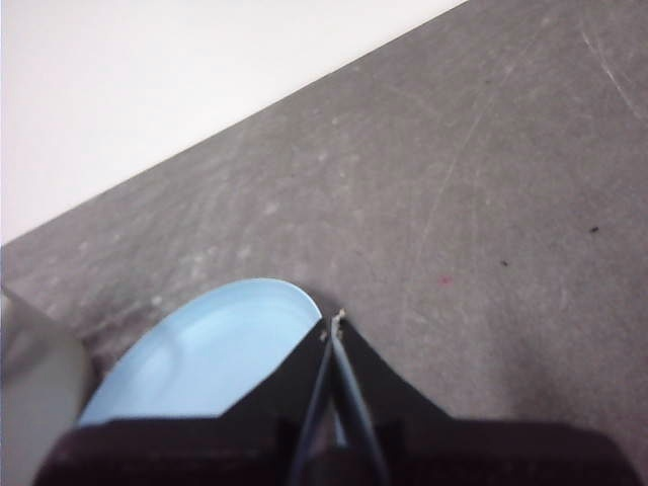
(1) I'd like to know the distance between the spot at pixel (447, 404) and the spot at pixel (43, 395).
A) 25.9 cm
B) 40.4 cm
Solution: A
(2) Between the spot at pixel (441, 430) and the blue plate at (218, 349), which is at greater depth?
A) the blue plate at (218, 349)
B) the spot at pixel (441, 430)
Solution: A
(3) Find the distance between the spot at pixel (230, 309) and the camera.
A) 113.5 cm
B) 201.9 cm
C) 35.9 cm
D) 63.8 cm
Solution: C
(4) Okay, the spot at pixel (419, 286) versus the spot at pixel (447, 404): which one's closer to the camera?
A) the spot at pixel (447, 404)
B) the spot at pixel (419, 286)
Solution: A
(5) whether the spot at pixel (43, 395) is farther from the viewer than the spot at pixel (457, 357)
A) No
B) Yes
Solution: B
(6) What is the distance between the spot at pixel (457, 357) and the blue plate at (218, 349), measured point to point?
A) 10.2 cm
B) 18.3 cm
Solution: B
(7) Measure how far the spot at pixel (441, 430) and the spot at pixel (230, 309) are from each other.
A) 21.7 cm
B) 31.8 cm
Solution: B
